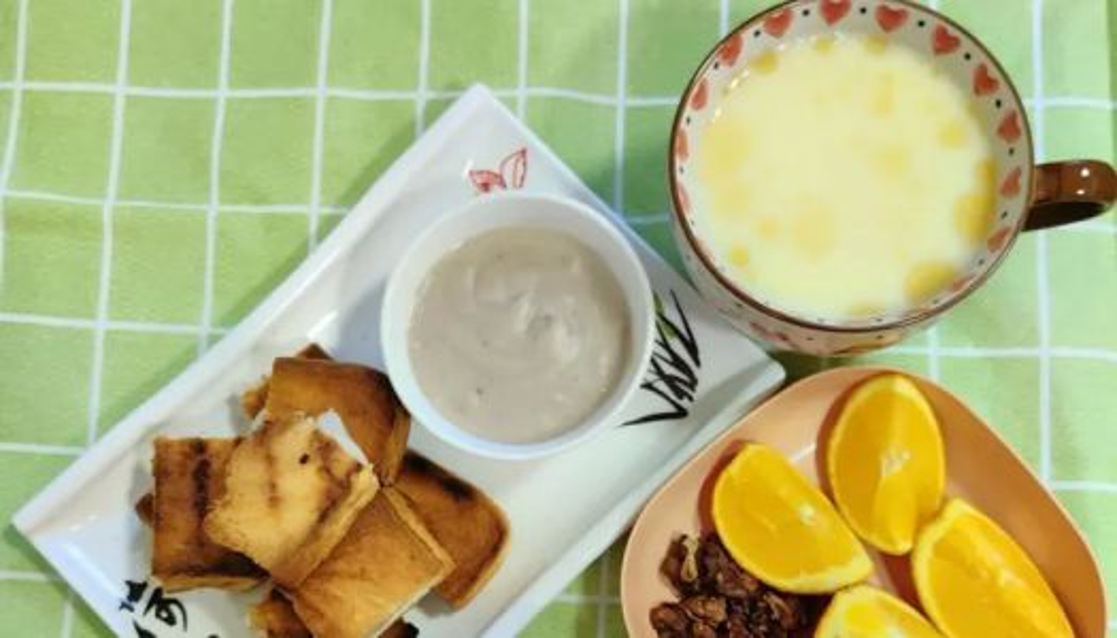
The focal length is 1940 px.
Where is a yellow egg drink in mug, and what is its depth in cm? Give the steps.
Location: (843, 177)
Opposite edges: (694, 162), (994, 194)
Size in the image = sqrt((994 - 694)^2 + (194 - 162)^2) = 302 px
True size ≈ 9.1 cm
Depth = focal length * true size / size in the image = 1940 * 9.1 / 302 = 58.5 cm
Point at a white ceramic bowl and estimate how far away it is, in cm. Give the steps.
Location: (488, 222)
Opposite edges: (386, 356), (639, 264)
Size in the image = sqrt((639 - 386)^2 + (356 - 264)^2) = 269 px
True size ≈ 8.5 cm
Depth = focal length * true size / size in the image = 1940 * 8.5 / 269 = 61.3 cm
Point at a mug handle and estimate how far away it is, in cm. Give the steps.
Location: (1071, 192)
Opposite edges: (1024, 220), (1115, 173)
Size in the image = sqrt((1115 - 1024)^2 + (220 - 173)^2) = 102 px
True size ≈ 3.0 cm
Depth = focal length * true size / size in the image = 1940 * 3.0 / 102 = 57.1 cm
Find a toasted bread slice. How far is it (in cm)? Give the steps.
Location: (290, 498)
Opposite edges: (245, 553), (332, 439)
Size in the image = sqrt((332 - 245)^2 + (553 - 439)^2) = 143 px
True size ≈ 4.5 cm
Depth = focal length * true size / size in the image = 1940 * 4.5 / 143 = 61.0 cm
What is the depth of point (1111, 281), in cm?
64.4
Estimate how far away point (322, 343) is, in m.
0.637
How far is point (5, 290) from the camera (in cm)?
65.6
